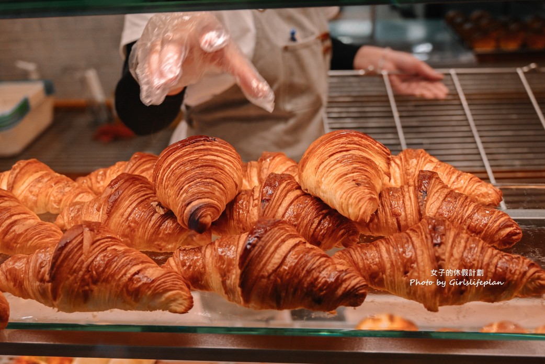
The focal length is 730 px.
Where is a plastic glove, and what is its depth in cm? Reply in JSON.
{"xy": [191, 57], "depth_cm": 75.4}
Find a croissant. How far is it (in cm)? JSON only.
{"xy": [270, 271], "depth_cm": 63.1}
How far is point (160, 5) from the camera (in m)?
0.667
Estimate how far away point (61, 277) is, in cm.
64.1
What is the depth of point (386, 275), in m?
0.651
